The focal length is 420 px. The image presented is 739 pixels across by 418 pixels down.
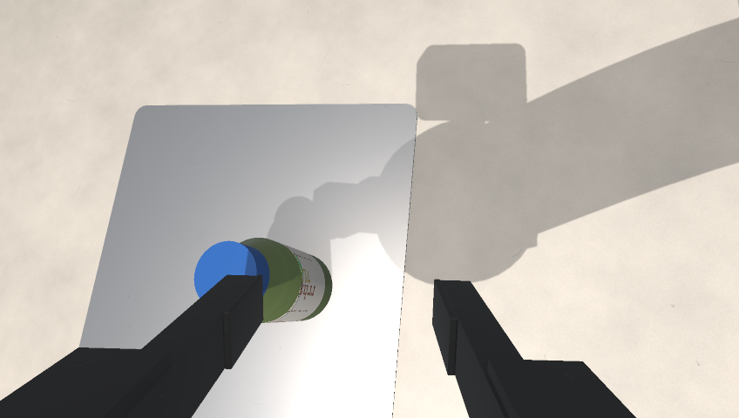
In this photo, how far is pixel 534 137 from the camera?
0.861 ft

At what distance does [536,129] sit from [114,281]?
306 mm

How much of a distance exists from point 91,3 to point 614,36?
0.425 m

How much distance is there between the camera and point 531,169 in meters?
0.258

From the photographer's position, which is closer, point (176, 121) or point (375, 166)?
point (375, 166)

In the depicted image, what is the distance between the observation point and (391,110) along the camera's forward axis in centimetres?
28.5

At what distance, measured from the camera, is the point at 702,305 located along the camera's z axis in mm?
223

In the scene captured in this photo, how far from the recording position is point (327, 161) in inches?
11.25

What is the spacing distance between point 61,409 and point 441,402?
0.204 meters

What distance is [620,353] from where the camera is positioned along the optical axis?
225 millimetres

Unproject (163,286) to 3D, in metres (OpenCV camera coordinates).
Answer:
(-0.142, 0.053, 0.290)

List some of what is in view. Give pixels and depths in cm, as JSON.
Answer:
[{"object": "bottle", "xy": [282, 273], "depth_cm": 20.0}]

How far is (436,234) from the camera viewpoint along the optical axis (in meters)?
0.261

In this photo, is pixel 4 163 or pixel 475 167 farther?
pixel 4 163

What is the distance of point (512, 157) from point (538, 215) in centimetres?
4.0

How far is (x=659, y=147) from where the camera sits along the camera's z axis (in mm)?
246

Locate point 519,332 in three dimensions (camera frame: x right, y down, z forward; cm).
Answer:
(8.5, 7.0, 23.8)

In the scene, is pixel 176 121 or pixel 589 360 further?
pixel 176 121
